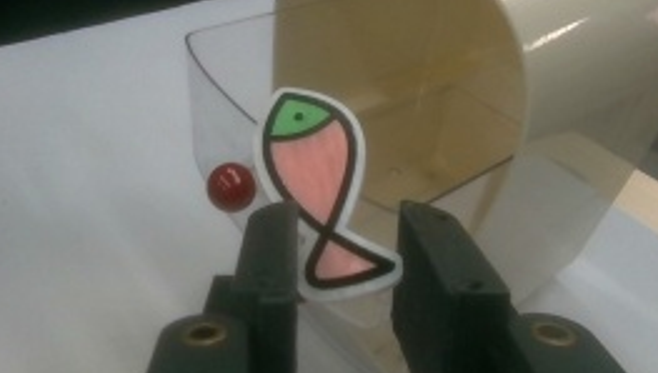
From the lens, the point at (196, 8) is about 59.5 centimetres away.
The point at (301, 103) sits 11.6 centimetres from the camera.
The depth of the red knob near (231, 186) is 18.1 centimetres.
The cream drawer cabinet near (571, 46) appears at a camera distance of 16.7 centimetres.
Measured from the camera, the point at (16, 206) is 34.9 centimetres away.
